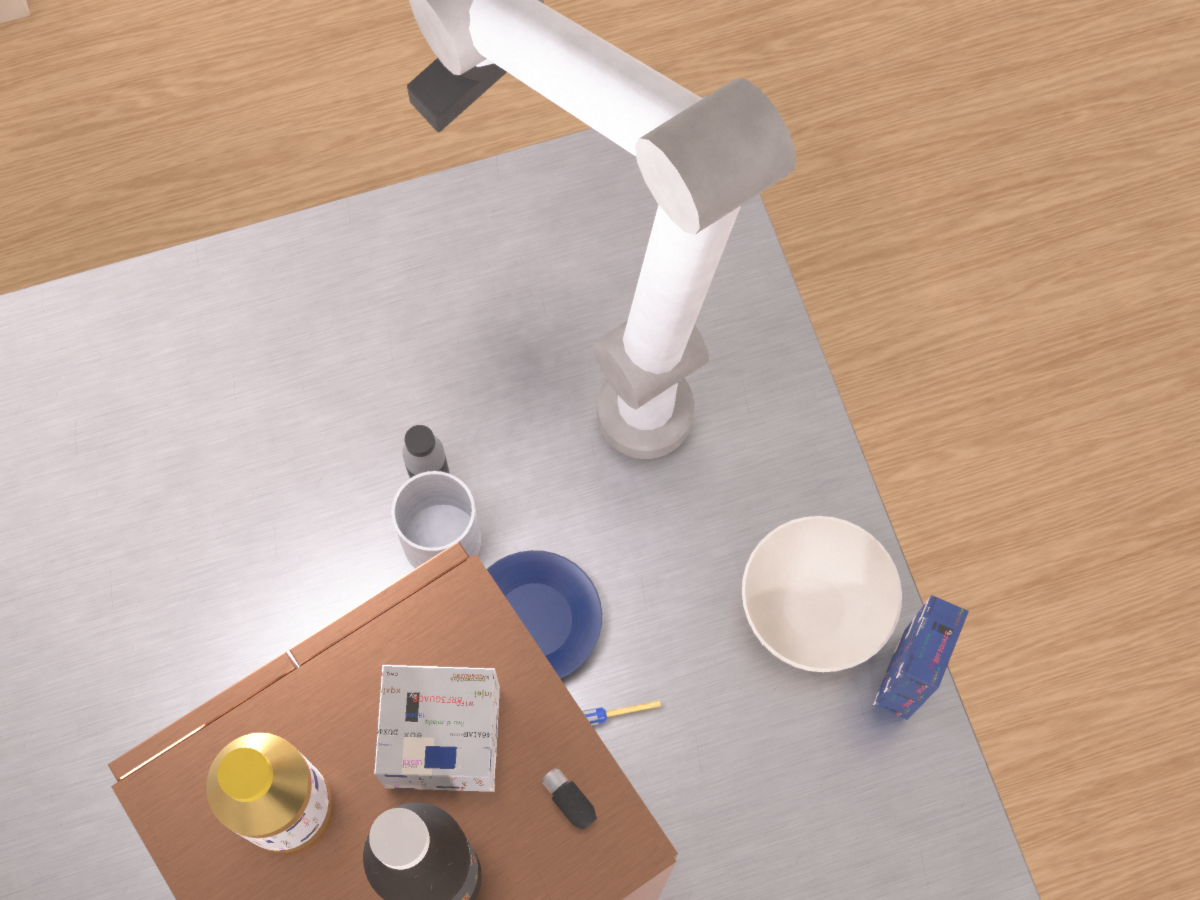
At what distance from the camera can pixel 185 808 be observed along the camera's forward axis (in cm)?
111.5

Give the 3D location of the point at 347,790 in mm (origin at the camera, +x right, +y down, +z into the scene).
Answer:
(-167, 226, 1120)

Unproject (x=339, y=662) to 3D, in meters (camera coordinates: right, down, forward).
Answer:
(-0.177, 0.144, 1.148)

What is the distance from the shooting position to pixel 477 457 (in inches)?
72.28

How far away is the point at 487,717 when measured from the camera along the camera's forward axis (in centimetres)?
107.3

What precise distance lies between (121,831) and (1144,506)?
1772mm

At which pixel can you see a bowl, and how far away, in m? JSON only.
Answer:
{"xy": [821, 594], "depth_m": 1.783}

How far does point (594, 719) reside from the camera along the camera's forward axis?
1726 mm

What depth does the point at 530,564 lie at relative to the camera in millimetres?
1782

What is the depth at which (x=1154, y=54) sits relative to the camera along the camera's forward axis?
3.063m

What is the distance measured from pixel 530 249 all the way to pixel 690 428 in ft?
0.922

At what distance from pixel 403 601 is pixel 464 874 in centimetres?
24.2

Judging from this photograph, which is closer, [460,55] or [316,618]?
[460,55]

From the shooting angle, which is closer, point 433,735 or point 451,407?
point 433,735

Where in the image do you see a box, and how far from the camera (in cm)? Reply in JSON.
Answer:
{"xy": [921, 657], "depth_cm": 159.6}

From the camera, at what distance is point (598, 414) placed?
182.3 cm

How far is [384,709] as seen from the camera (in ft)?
3.524

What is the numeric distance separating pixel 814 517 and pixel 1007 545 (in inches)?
43.54

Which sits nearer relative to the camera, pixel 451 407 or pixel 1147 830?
pixel 451 407
